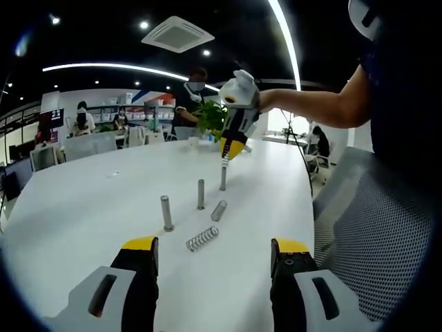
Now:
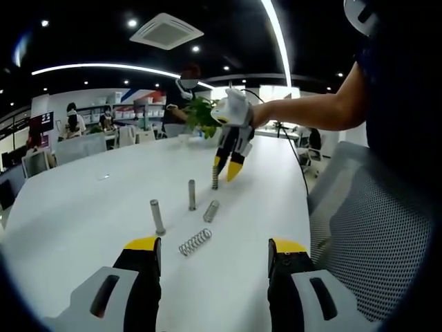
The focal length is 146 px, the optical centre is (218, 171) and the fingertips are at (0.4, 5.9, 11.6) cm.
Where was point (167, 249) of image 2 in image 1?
[174, 244]
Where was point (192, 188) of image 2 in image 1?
[201, 187]
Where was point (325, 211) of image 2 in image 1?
[330, 215]
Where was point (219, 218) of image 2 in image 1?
[226, 217]
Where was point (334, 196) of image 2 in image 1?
[339, 201]
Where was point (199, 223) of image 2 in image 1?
[207, 221]
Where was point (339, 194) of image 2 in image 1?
[344, 198]
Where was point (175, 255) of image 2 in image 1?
[181, 250]
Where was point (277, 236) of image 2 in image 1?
[280, 236]
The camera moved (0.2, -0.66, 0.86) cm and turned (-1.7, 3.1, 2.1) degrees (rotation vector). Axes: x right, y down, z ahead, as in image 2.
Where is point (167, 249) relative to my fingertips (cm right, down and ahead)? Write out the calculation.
Match in image 1: (174, 244)
Lens distortion: too large to triangulate
Depth by eye ≈ 17.0 cm
Right of the camera ≈ -6.9 cm
Down from the camera ≈ 10.6 cm
From the fingertips = (right, down, depth) - fingertips = (-6.9, 10.6, 17.0) - (0.4, 5.9, 11.6) = (-7.3, 4.7, 5.4) cm
Is that point where the fingertips would close? no
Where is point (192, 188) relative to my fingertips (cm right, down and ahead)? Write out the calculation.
Match in image 1: (201, 187)
Lens distortion: small
Corrected for the turn = (201, 187) rotated by (1.7, -3.1, -2.1) degrees = (194, 183)
Parallax in y = 183 - 188 = -5 px, too small to triangulate
Depth by eye ≈ 25.2 cm
Right of the camera = (x - centre x) · depth / focal length = (192 - 218) · 25.2 / 146 = -4.5 cm
Down from the camera = (y - centre y) · depth / focal length = (188 - 171) · 25.2 / 146 = 2.9 cm
From the fingertips = (right, down, depth) - fingertips = (-4.5, 2.9, 25.2) - (0.4, 5.9, 11.6) = (-4.9, -3.0, 13.6) cm
Is that point where the fingertips would close? no
